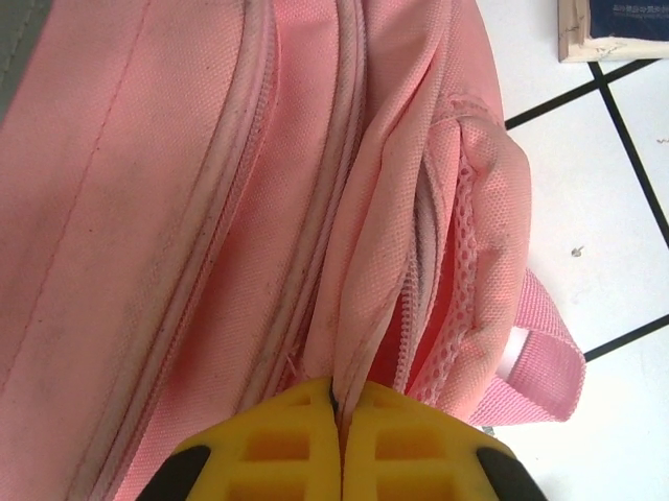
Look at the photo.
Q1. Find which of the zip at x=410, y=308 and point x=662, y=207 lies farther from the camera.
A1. Between the zip at x=410, y=308 and point x=662, y=207, the more distant from the lens is point x=662, y=207.

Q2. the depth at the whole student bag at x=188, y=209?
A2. The whole student bag at x=188, y=209 sits 0.096 m from the camera.

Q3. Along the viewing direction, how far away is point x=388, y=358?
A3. Point x=388, y=358 has a depth from the camera of 0.096 m.

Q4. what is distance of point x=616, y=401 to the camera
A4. The photo places point x=616, y=401 at a depth of 0.171 m.

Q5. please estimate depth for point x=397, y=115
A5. Relative to the camera, point x=397, y=115 sits at a depth of 0.101 m.

